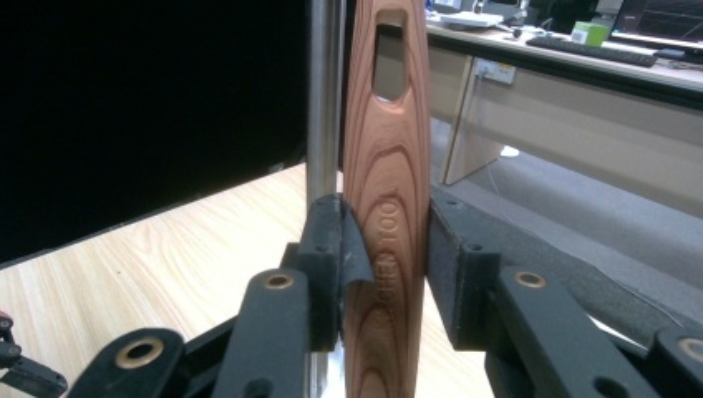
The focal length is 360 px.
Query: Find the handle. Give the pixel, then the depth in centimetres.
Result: (387, 165), 9.1 centimetres
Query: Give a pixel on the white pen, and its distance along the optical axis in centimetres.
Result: I can't answer that: there isn't a white pen in the photo.
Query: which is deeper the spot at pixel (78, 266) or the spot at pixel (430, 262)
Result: The spot at pixel (78, 266) is further away.
